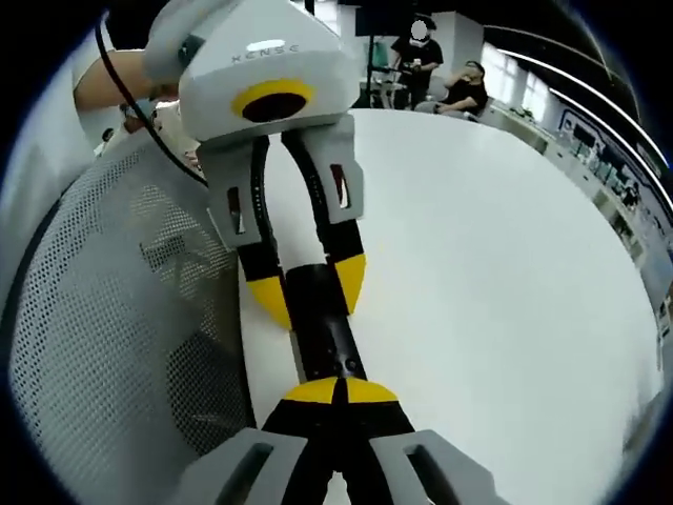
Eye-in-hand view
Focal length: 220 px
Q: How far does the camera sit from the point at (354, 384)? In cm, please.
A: Somewhere near 10 cm.
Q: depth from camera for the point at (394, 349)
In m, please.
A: Around 0.15 m.
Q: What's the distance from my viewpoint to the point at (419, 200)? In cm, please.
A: Around 26 cm.
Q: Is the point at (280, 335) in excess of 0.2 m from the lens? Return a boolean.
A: false
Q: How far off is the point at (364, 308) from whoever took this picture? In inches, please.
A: 7 in or so.
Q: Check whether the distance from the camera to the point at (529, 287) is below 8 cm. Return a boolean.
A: false
